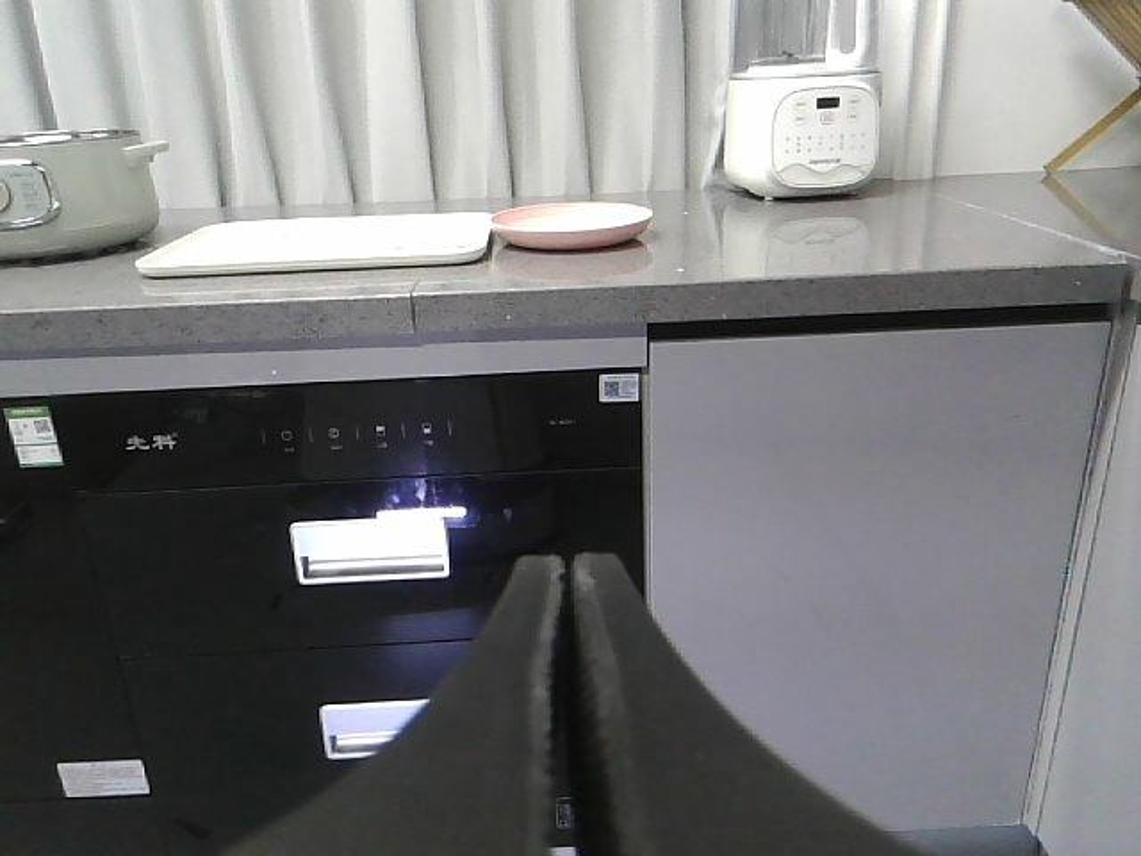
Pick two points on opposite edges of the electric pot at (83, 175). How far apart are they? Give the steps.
Real size ~ 13.4 cm
Edges: (82, 133), (86, 251)
Size in pixels = sqrt((86 - 82)**2 + (251 - 133)**2) = 118 px
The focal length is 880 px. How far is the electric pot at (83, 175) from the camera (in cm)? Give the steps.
Distance = focal length * real size / size in pixels = 880 * 13.4 / 118 = 99.9 cm
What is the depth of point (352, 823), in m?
0.061
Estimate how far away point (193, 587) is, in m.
0.966
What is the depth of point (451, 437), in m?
0.909
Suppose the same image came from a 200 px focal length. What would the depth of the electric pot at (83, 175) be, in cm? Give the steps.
Distance = focal length * real size / size in pixels = 200 * 13.4 / 118 = 22.7 cm
